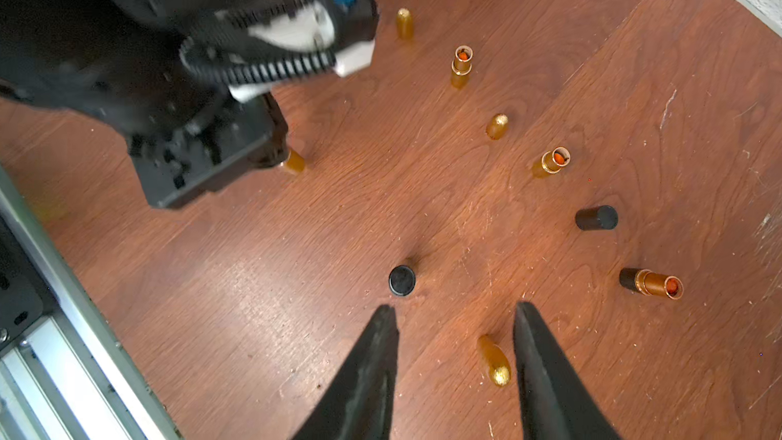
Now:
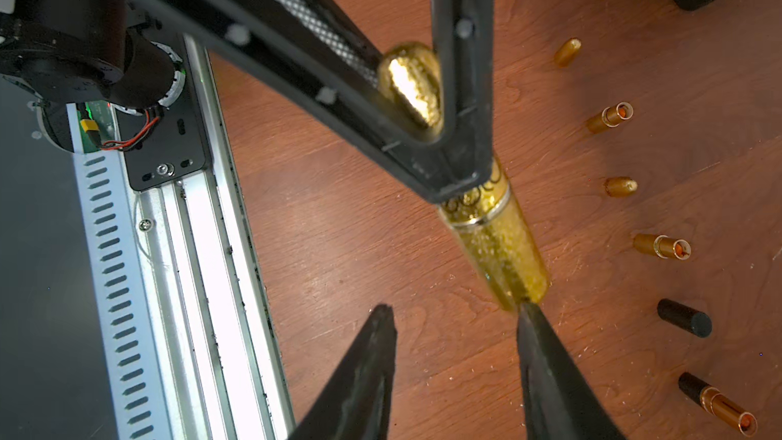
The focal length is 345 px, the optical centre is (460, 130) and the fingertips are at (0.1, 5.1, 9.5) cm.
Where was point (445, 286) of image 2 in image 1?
[363, 305]
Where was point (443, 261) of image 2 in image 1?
[353, 280]
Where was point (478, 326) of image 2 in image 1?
[411, 328]
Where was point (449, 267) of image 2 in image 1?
[361, 284]
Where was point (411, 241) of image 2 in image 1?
[313, 276]
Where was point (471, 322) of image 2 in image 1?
[403, 327]
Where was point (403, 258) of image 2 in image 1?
[310, 298]
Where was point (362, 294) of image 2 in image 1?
[278, 357]
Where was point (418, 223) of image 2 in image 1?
[314, 256]
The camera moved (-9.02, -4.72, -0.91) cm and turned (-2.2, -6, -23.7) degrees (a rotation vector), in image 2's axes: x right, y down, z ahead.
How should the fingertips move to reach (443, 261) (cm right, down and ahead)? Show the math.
Same point in image 1: (353, 280)
Lens distortion: small
Without the rotation = (353, 280) rotated by (2.2, 6, 23.7) degrees = (346, 215)
Disparity in x = 346 − 443 = -97 px
Pixels from centre = 346 − 460 = -114 px
Depth = (focal length × move right − pixels from centre × move ahead) ÷ disparity = (345 × (-9.02) − (-114) × (-0.91)) ÷ (-97) = (-3111.9 − 103.74) ÷ (-97) = -3215.64 ÷ (-97) = 33.2 cm
Right of the camera ≈ -1.6 cm
Down from the camera ≈ 11.7 cm
From the fingertips = (right, down, depth) − fingertips = (-1.6, 11.7, 33.2) − (0.1, 5.1, 9.5) = (-1.7, 6.6, 23.7) cm
Between the fingers? no
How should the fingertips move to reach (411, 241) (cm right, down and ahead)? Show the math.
Same point in image 1: (313, 276)
Lens distortion: small
Without the rotation = (313, 276) rotated by (2.2, 6, 23.7) degrees = (314, 195)
Disparity in x = 314 − 411 = -97 px
Pixels from centre = 314 − 460 = -146 px
Depth = (focal length × move right − pixels from centre × move ahead) ÷ disparity = (345 × (-9.02) − (-146) × (-0.91)) ÷ (-97) = (-3111.9 − 132.86) ÷ (-97) = -3244.76 ÷ (-97) = 33.5 cm
Right of the camera ≈ -4.7 cm
Down from the camera ≈ 10.0 cm
From the fingertips = (right, down, depth) − fingertips = (-4.7, 10.0, 33.5) − (0.1, 5.1, 9.5) = (-4.8, 4.9, 24.0) cm
Between the fingers? no
